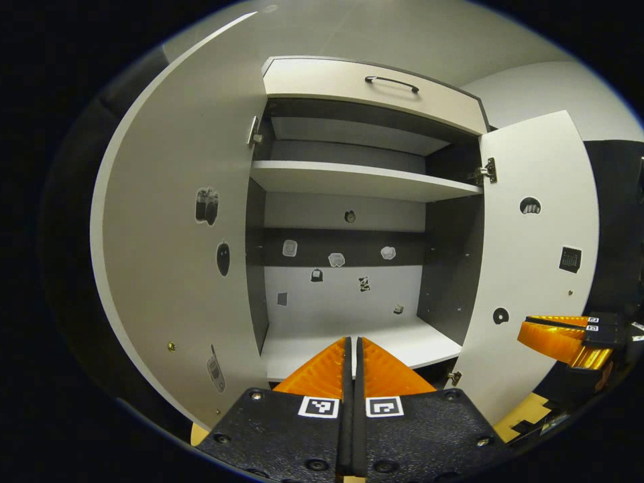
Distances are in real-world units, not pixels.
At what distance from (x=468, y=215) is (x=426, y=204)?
0.197 metres

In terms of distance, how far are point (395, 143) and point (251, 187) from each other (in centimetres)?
41.5

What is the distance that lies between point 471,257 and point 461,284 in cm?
8.5

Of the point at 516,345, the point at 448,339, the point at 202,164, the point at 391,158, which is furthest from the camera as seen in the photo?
the point at 391,158

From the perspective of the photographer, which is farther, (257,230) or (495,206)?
(257,230)

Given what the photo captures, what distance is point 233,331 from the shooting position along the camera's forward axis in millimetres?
230

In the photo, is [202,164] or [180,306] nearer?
[180,306]

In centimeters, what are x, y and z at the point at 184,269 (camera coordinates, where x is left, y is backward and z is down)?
(10.8, -14.1, 2.3)

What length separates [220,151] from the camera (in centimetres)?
19.0

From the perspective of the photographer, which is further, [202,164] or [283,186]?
[283,186]

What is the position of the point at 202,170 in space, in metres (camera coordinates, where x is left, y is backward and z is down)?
(0.109, -0.161, -0.070)

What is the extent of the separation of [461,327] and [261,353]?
502 millimetres

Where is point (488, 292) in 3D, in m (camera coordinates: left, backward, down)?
(-0.338, -0.332, 0.121)

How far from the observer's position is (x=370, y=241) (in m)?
0.618

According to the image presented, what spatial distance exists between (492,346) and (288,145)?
78.0 centimetres

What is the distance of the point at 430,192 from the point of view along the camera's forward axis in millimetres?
447

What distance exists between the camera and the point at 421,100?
32.2 centimetres

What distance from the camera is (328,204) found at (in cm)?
59.9

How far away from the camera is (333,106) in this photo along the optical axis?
0.341m

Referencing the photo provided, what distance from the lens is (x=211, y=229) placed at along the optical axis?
0.644 feet

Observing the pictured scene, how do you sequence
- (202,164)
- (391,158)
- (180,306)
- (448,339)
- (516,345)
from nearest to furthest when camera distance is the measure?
1. (180,306)
2. (202,164)
3. (516,345)
4. (448,339)
5. (391,158)

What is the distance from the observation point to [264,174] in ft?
1.248

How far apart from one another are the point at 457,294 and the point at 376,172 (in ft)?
1.299
